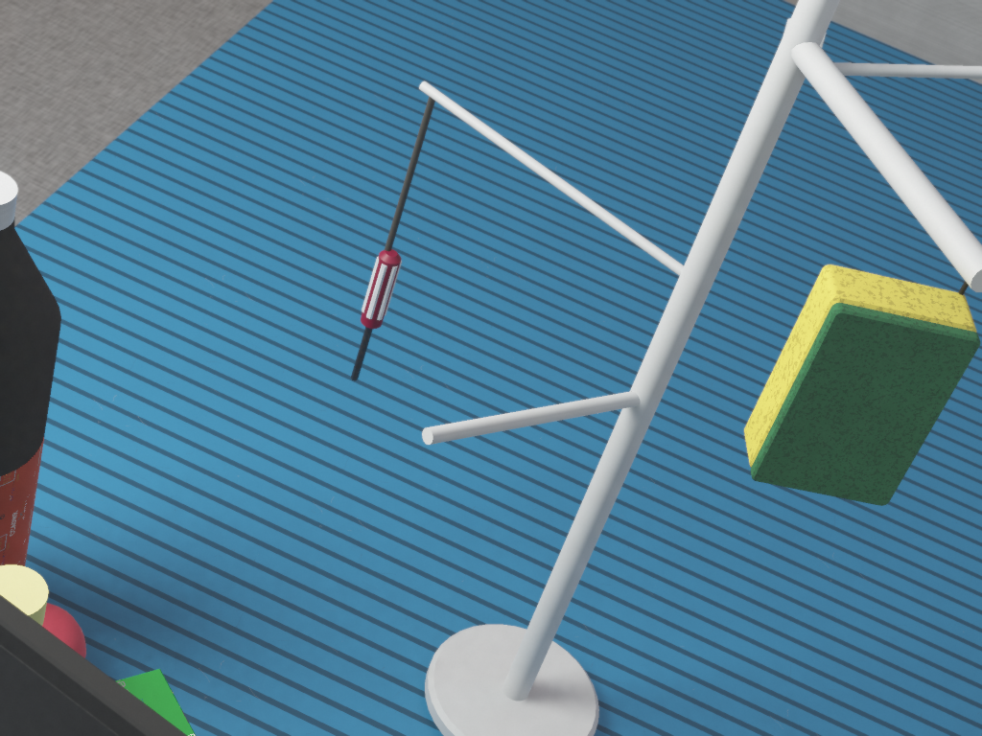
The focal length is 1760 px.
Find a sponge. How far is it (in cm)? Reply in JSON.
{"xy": [859, 385], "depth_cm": 67.6}
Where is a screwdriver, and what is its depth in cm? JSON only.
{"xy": [377, 300], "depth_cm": 100.7}
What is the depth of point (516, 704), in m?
1.07
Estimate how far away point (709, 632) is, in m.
1.18
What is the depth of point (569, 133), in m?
1.62
